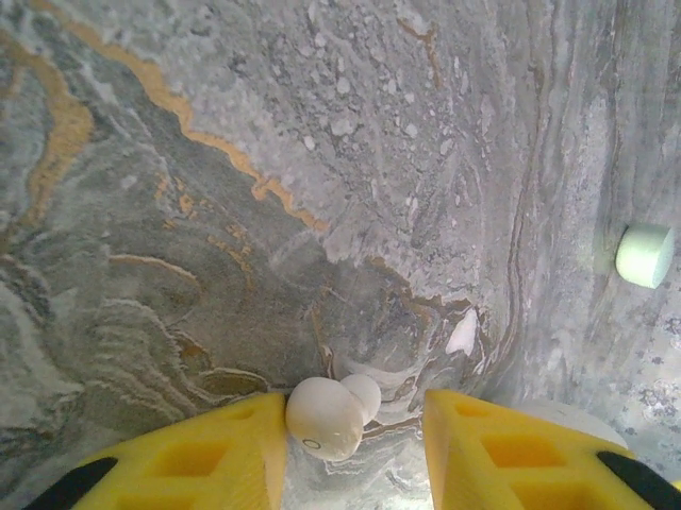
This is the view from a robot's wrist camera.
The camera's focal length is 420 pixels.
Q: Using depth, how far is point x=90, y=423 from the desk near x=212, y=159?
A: 46mm
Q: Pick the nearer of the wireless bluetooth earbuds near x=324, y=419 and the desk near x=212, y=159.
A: the desk
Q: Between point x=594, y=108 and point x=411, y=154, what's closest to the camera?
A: point x=411, y=154
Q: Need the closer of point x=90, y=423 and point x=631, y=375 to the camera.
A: point x=90, y=423
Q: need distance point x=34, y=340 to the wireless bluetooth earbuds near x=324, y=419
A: 54mm
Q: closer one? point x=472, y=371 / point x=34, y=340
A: point x=34, y=340
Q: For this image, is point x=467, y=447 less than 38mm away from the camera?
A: no
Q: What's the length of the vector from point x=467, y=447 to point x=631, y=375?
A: 609mm
